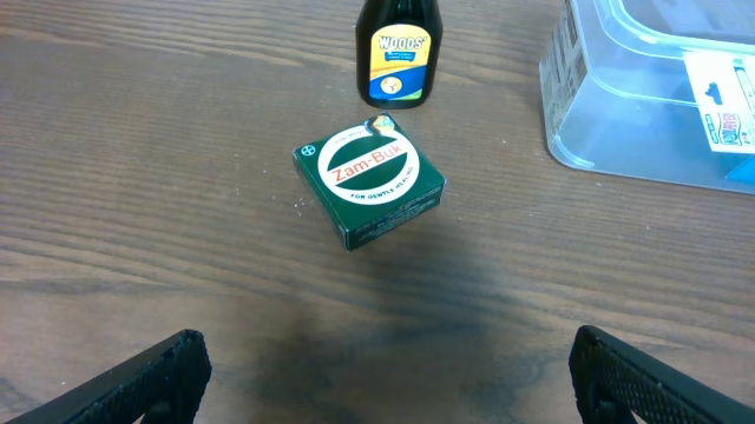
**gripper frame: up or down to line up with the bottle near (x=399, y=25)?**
Move the gripper up.

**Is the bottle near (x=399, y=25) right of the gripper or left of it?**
I'm going with right.

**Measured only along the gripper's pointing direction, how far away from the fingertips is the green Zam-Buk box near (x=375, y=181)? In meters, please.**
0.124m ahead.

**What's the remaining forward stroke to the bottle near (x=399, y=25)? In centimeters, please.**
About 17.3cm, forward only.

